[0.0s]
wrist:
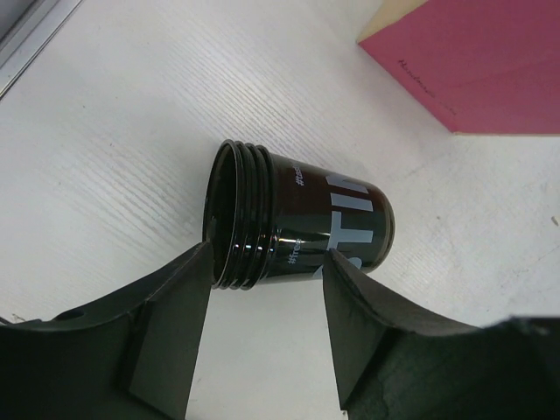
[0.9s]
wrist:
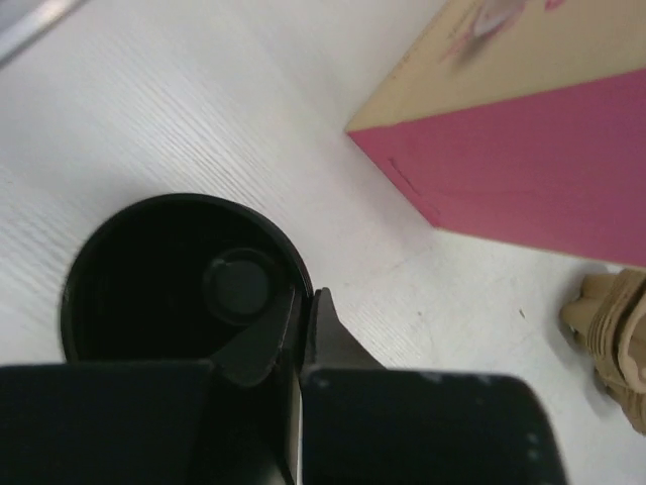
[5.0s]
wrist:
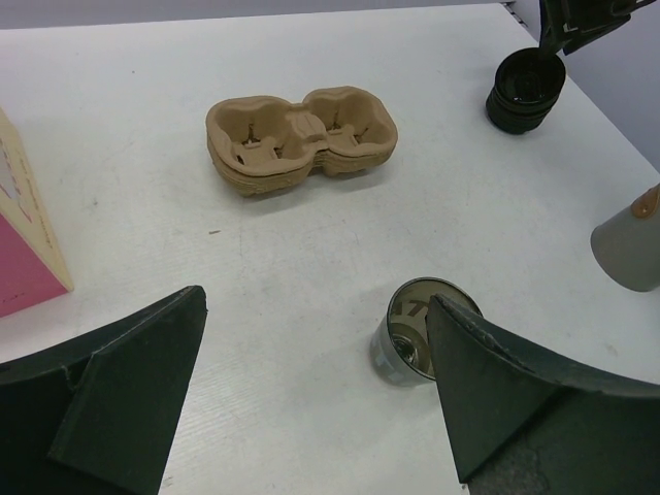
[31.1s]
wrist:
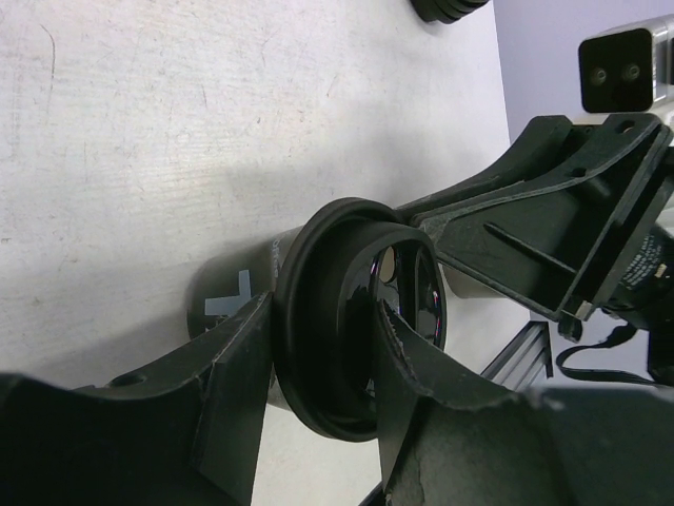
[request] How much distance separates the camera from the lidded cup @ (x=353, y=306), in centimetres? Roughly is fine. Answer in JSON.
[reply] {"estimate_cm": 14}
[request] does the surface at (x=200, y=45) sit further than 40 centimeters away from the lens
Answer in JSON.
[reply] {"estimate": false}
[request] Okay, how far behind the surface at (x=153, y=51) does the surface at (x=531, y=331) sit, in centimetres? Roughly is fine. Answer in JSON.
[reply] {"estimate_cm": 42}
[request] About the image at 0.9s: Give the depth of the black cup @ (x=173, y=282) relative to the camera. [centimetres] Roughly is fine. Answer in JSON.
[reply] {"estimate_cm": 19}
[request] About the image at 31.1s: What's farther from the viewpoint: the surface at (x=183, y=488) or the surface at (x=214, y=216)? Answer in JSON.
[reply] {"estimate": "surface at (x=214, y=216)"}
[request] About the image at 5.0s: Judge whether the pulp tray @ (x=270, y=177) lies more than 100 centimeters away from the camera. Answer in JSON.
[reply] {"estimate": false}
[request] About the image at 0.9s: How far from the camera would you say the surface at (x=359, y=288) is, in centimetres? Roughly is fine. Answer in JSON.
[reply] {"estimate_cm": 30}
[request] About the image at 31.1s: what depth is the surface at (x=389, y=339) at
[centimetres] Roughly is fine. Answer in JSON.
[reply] {"estimate_cm": 10}
